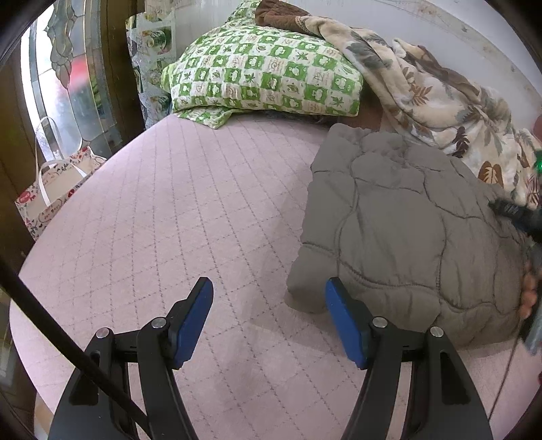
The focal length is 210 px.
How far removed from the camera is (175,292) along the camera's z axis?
0.664 ft

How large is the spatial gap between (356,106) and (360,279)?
1.220 ft

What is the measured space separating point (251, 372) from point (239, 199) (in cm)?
22.9

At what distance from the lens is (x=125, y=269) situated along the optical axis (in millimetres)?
212

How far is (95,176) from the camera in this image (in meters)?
0.352

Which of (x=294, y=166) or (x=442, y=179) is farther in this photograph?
(x=294, y=166)

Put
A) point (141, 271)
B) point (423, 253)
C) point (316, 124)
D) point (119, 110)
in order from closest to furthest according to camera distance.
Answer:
1. point (423, 253)
2. point (141, 271)
3. point (316, 124)
4. point (119, 110)

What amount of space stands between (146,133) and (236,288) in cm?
51.6

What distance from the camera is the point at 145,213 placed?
27.7cm

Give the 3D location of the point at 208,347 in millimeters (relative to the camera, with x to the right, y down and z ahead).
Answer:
(-58, 114, 167)

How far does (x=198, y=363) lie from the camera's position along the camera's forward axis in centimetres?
15.5

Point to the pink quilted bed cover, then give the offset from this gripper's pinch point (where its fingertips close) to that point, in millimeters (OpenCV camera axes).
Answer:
(186,210), offset (-121, -59, 155)

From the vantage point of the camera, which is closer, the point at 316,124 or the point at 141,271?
the point at 141,271

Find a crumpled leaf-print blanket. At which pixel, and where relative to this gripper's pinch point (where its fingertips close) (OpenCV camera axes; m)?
(423, 88), offset (0.411, -0.405, 0.217)

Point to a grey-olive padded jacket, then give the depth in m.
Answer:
(406,230), 0.147 m

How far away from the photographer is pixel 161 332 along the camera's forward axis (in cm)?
6.5

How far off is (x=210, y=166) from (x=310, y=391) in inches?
14.58

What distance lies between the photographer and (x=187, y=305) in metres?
0.084

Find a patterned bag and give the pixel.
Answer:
(50, 199)

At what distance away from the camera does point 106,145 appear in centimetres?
63.6

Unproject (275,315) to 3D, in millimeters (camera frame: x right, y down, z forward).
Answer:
(5, 89, 195)

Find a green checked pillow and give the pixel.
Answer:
(264,81)
